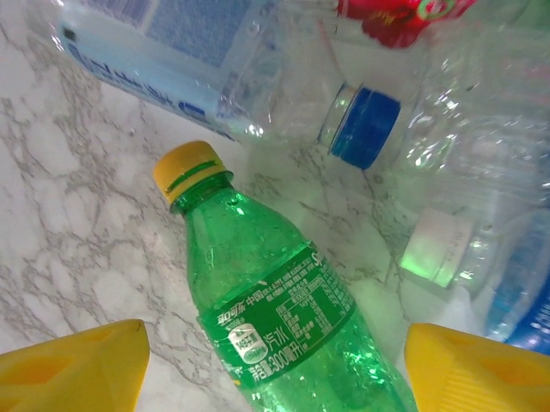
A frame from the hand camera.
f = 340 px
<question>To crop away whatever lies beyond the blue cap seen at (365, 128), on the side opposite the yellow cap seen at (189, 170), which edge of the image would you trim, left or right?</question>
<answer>right</answer>
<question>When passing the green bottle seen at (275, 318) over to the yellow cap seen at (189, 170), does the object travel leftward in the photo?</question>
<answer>yes</answer>
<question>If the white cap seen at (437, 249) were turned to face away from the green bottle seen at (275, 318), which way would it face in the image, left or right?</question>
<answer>right</answer>
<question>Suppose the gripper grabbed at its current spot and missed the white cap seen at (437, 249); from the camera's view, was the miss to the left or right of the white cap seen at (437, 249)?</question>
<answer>left</answer>
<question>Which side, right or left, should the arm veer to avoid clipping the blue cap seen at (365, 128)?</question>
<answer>left</answer>
